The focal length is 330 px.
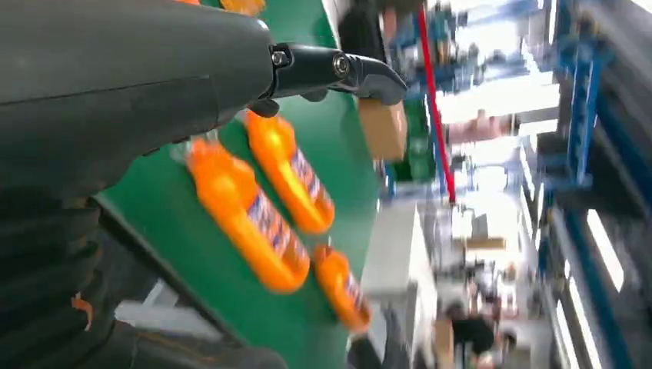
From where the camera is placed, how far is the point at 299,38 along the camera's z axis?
74.3 cm

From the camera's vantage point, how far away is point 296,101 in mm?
706
